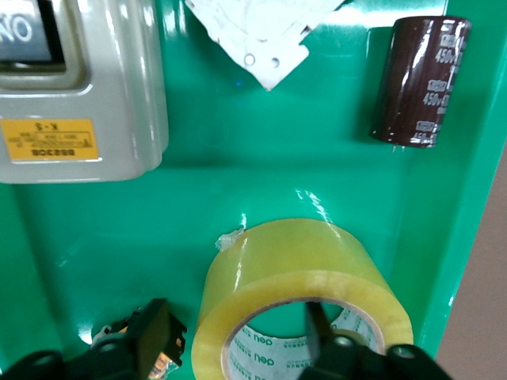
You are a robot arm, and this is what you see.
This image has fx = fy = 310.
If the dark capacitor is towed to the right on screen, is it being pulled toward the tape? No
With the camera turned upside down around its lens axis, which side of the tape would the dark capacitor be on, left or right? Left
